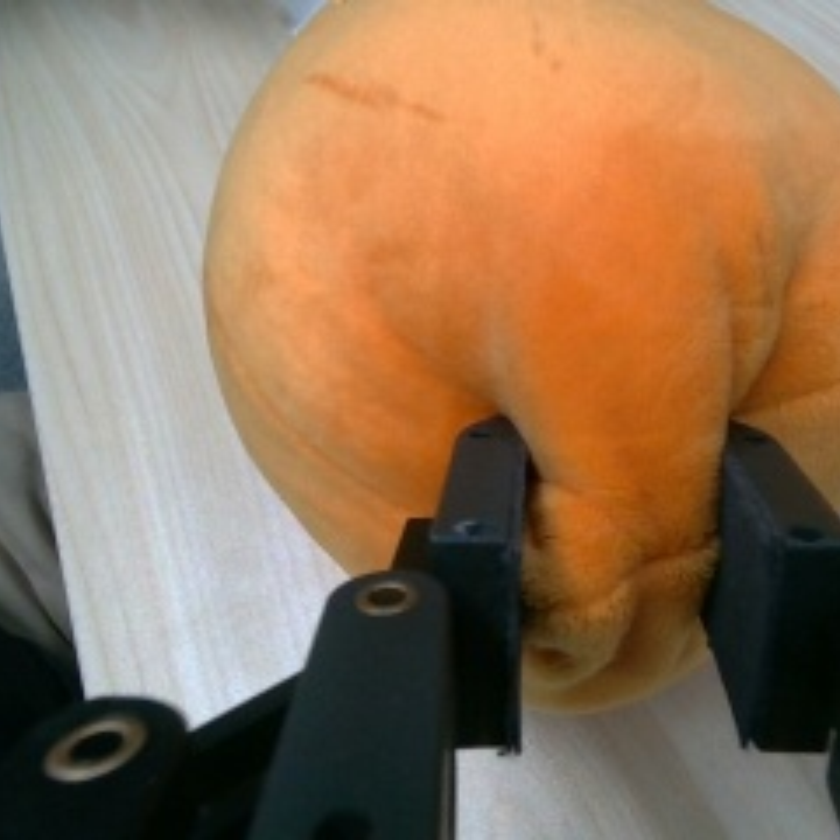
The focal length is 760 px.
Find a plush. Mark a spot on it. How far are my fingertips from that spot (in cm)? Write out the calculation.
Where the fingertips would meet: pixel (594, 478), depth: about 11.2 cm
Plush: pixel (575, 225), depth: about 8.0 cm
Forward = object depth - fingertip depth = 8.0 - 11.2 = -3.2 cm
Right of the fingertips: about -0.5 cm
Down from the fingertips: about -2.9 cm
Distance = sqrt(forward^2 + right^2 + down^2) = sqrt((-3.2)^2 + (-0.5)^2 + (-2.9)^2) = 4.3 cm
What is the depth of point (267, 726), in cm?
6.5
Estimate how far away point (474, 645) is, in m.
0.074
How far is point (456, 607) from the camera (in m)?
0.073
